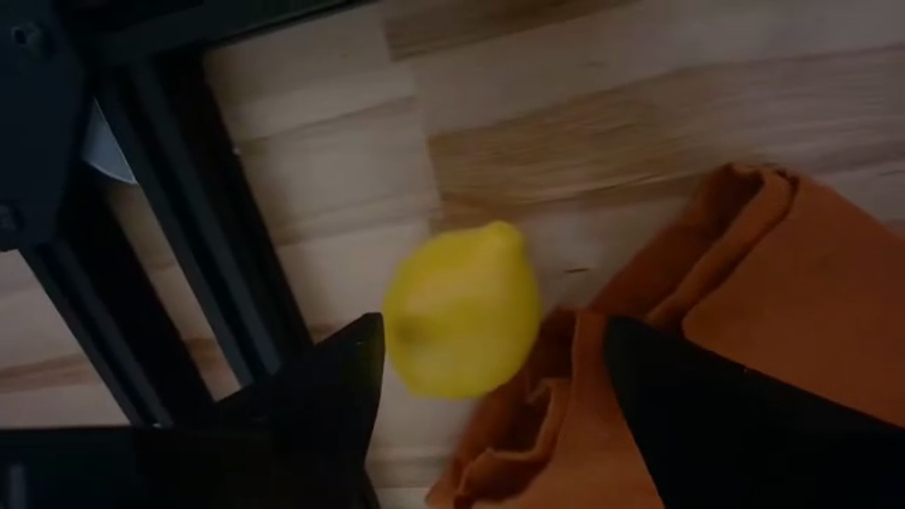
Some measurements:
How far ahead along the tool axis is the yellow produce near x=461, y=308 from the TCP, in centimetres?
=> approximately 0.8 centimetres
